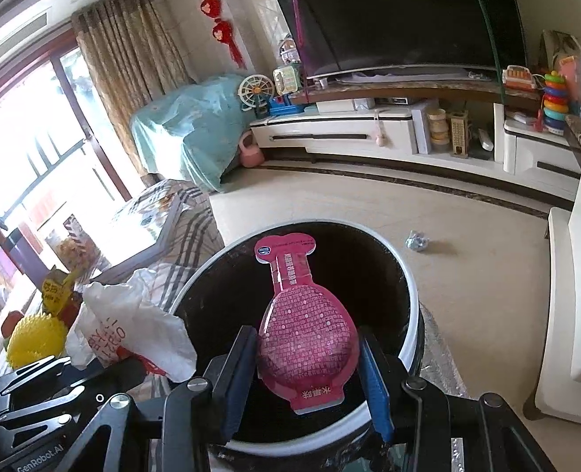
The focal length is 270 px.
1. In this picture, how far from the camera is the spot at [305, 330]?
Roughly 0.108 metres
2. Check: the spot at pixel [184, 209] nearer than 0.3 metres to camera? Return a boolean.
False
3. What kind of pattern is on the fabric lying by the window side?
It has a striped pattern.
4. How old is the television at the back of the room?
The photo can't tell me that.
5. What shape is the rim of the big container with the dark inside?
Its rim is round, like a circle.
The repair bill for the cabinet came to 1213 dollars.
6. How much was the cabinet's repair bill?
1213 dollars.
